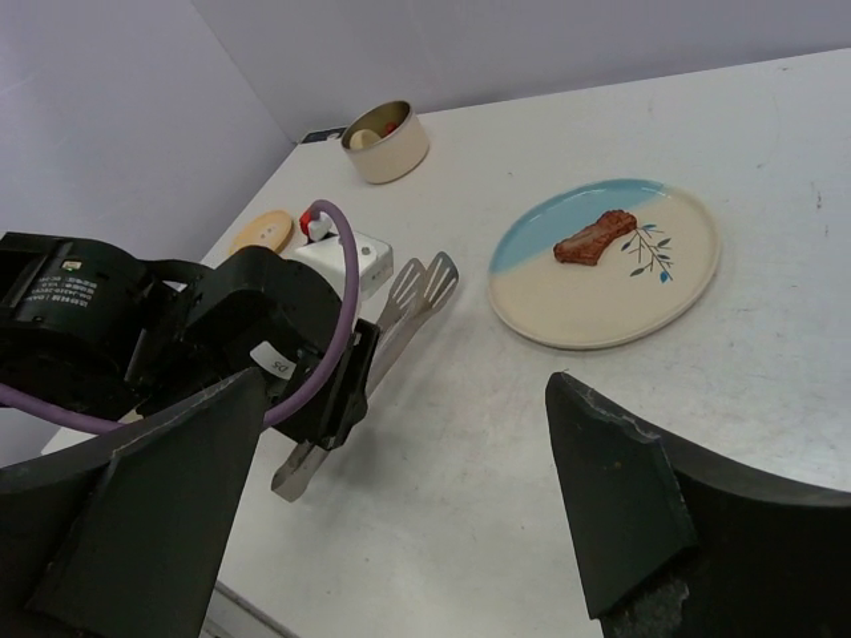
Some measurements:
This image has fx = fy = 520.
how far left or right do the fingers have to go to be in line with the food Answer: 15.0 centimeters to the right.
How far is it from the fingertips to the cream-and-light-blue plate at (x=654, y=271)? Answer: 36.7 centimeters.
How far must you still advance to be level with the food? Answer: 28.5 centimeters.
